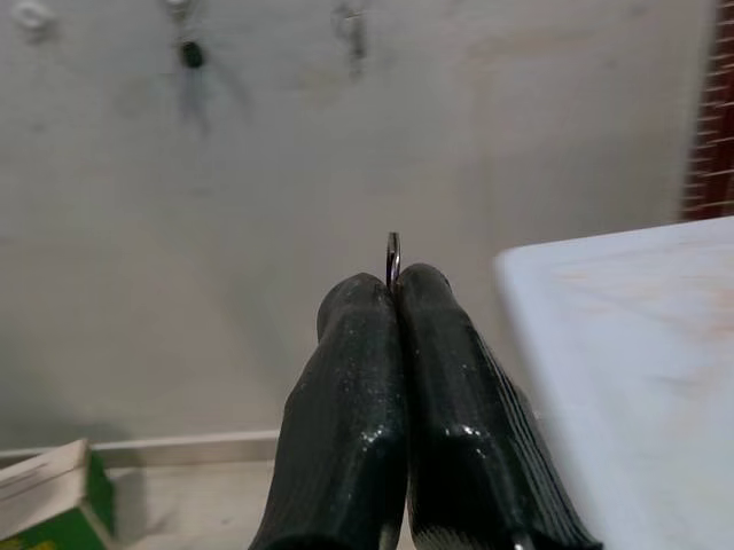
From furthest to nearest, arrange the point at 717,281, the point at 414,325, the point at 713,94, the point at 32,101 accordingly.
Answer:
the point at 32,101, the point at 713,94, the point at 717,281, the point at 414,325

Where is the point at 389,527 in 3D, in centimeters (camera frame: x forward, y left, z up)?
(6.1, -0.4, -3.4)

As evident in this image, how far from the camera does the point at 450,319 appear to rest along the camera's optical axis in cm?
7.2

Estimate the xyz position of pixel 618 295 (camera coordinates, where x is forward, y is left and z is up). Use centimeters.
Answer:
(29.7, -16.8, -1.7)

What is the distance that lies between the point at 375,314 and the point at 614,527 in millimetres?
173

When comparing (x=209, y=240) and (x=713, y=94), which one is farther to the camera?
(x=209, y=240)

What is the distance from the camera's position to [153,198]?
81.5cm

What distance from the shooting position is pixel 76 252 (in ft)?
2.845

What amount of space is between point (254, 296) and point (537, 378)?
27.36 inches

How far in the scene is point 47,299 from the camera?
925 millimetres

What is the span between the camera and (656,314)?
0.905 feet

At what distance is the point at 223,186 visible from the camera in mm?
799

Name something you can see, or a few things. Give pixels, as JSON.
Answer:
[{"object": "metal key ring", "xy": [393, 258]}]

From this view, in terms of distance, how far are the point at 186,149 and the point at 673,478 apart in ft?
2.556

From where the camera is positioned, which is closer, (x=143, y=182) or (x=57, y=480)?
(x=143, y=182)

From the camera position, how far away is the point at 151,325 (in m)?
0.935

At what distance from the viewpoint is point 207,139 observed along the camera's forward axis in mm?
770

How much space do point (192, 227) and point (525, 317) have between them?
2.230 feet
